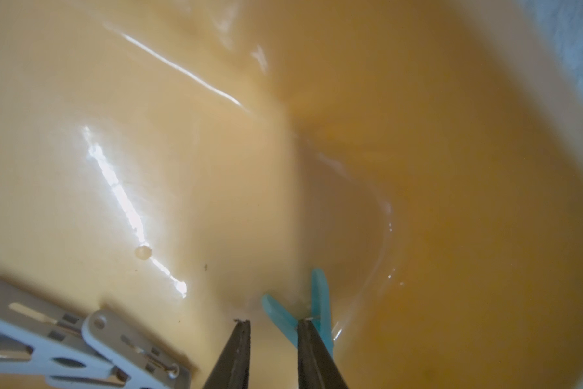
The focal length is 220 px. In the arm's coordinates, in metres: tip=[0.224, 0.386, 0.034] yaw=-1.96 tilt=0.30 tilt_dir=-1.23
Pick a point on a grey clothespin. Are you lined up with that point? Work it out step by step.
Grey clothespin: pixel (72, 349)
Spot straight below the gripper: (271, 311)
Error right in the picture ≈ -0.079 m
Error up in the picture ≈ 0.001 m
Picture right, in the arm's axes = (cos(yaw), sin(yaw)) = (cos(-1.96), sin(-1.96)) = (-0.379, -0.925)
Picture up, in the arm's axes = (-sin(yaw), cos(yaw)) = (0.925, -0.379)
Move = error right * picture right + error up * picture up = -0.079 * (-0.379, -0.925) + 0.001 * (0.925, -0.379) = (0.031, 0.073) m
Target = tip + move = (0.224, 0.386) + (0.031, 0.073) = (0.255, 0.459) m
Distance to move = sqrt(0.031^2 + 0.073^2) = 0.079 m
Lined up (within 0.02 m)? 0.079 >= 0.02, so no
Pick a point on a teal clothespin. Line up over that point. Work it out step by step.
Teal clothespin: pixel (319, 302)
Spot straight below the gripper: (271, 311)
Error right in the picture ≈ 0.023 m
Error up in the picture ≈ 0.001 m
Picture right, in the arm's axes = (cos(yaw), sin(yaw)) = (cos(-1.96), sin(-1.96)) = (-0.379, -0.925)
Picture up, in the arm's axes = (-sin(yaw), cos(yaw)) = (0.925, -0.379)
Move = error right * picture right + error up * picture up = 0.023 * (-0.379, -0.925) + 0.001 * (0.925, -0.379) = (-0.008, -0.022) m
Target = tip + move = (0.224, 0.386) + (-0.008, -0.022) = (0.216, 0.364) m
Distance to move = sqrt((-0.008)^2 + (-0.022)^2) = 0.023 m
Lined up before the move (within 0.02 m)? 0.023 >= 0.02, so no
